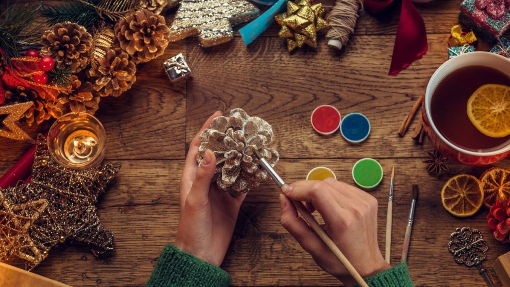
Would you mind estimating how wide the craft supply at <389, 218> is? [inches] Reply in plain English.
Width-wise, the craft supply at <389, 218> comes in at 0.2 inches.

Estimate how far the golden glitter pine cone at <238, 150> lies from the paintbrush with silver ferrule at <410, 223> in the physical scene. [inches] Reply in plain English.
The distance of the paintbrush with silver ferrule at <410, 223> from the golden glitter pine cone at <238, 150> is about 7.5 inches.

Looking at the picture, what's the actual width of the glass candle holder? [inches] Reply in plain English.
The estimated width of the glass candle holder is 2.2 inches.

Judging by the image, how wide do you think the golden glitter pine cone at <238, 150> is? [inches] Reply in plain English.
To fit around the golden glitter pine cone at <238, 150>, the fingers should spread 2.9 inches.

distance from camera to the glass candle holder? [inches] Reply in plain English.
The camera is separated from the glass candle holder by 27.9 inches.

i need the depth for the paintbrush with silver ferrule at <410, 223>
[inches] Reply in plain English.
The distance from the camera to the paintbrush with silver ferrule at <410, 223> is 26.9 inches.

